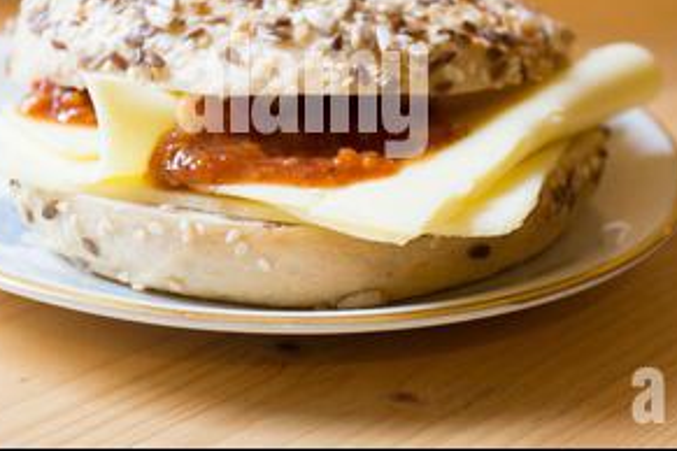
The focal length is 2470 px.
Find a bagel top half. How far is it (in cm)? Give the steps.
Position in the image: (275, 22)
Endpoints: (19, 12), (568, 31)
Apparent span = sqrt((568 - 19)^2 + (31 - 12)^2) = 549 px
True span: about 11.4 cm
Distance = focal length * true span / apparent span = 2470 * 11.4 / 549 = 51.3 cm
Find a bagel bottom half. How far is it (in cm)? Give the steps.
Position in the image: (291, 247)
Endpoints: (50, 247), (566, 224)
Apparent span = sqrt((566 - 50)^2 + (247 - 224)^2) = 517 px
True span: about 10.2 cm
Distance = focal length * true span / apparent span = 2470 * 10.2 / 517 = 48.7 cm
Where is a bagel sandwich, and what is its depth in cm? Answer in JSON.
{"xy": [298, 119], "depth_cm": 50.1}
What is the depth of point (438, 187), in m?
0.485
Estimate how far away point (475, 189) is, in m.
0.488
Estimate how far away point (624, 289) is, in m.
0.534
